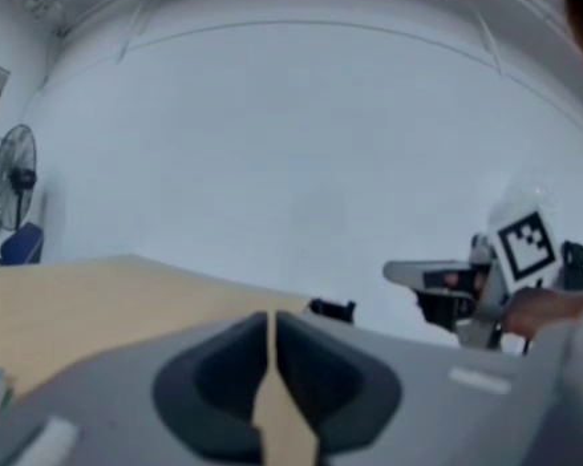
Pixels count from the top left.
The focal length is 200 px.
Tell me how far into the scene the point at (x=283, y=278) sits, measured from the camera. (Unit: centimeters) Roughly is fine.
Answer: about 78 centimeters
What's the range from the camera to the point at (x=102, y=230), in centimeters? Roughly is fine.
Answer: about 84 centimeters
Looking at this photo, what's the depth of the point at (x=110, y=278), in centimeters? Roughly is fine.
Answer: about 49 centimeters
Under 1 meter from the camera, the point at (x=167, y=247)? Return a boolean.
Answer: true
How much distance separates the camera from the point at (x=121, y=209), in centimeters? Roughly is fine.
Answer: about 83 centimeters
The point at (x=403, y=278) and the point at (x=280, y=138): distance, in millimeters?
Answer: about 731 millimeters
